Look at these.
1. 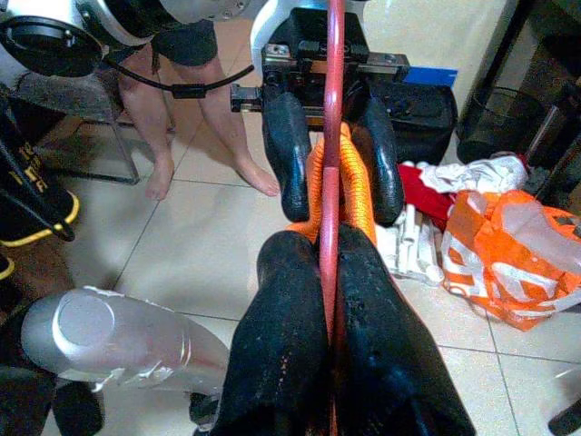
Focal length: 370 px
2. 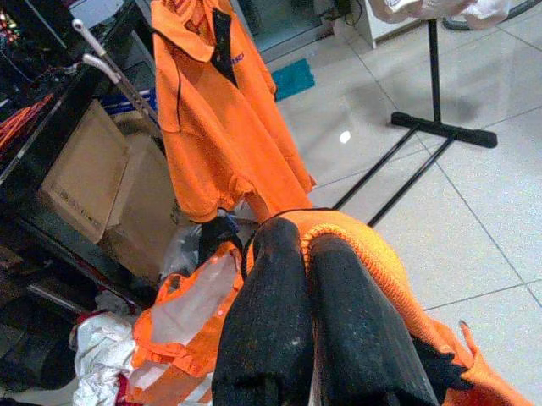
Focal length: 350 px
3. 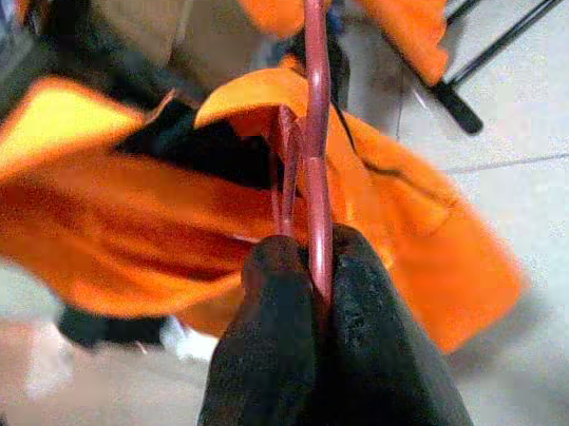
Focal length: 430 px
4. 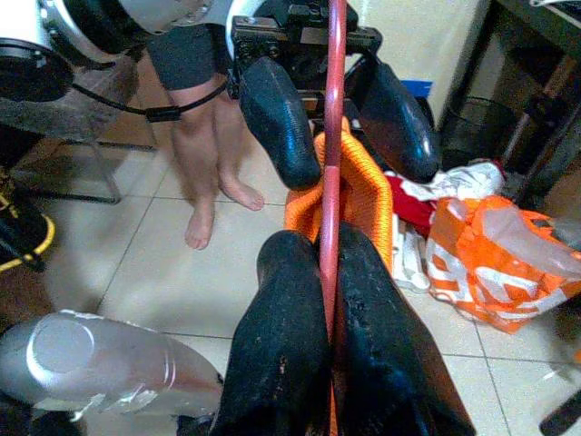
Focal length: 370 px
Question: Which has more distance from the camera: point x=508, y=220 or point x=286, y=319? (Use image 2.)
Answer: Point x=508, y=220.

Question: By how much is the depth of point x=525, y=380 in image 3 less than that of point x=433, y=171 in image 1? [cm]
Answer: 56.3 cm.

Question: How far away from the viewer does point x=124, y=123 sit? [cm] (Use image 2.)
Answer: 116.0 cm.

